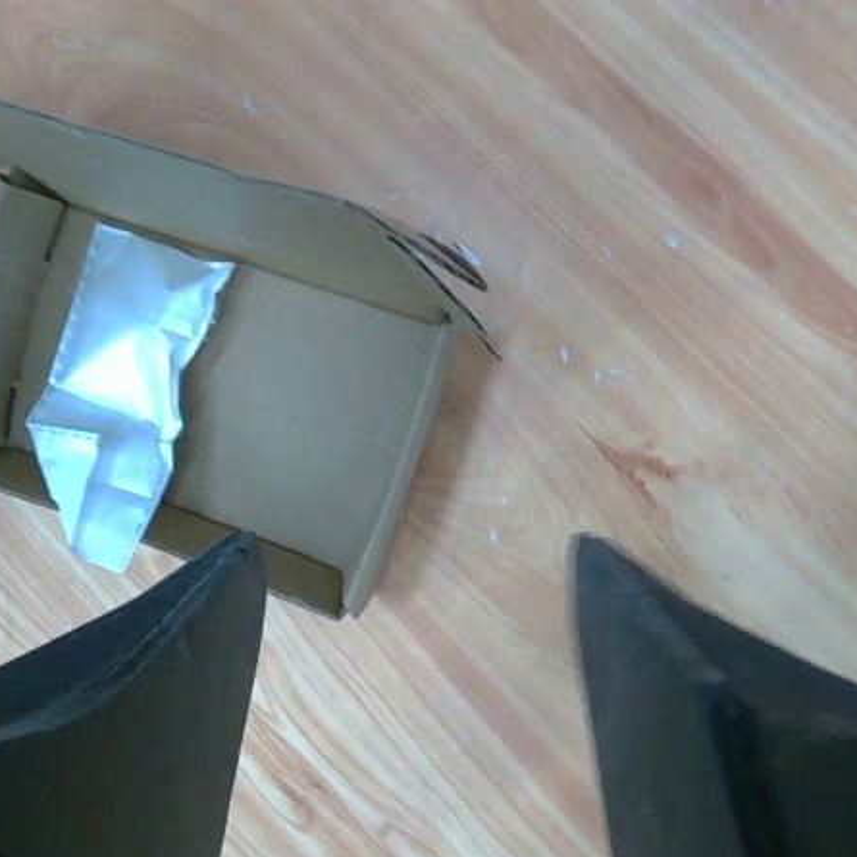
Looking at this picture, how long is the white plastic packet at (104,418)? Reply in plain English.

The longest measurement of the white plastic packet at (104,418) is around 8.8 centimeters.

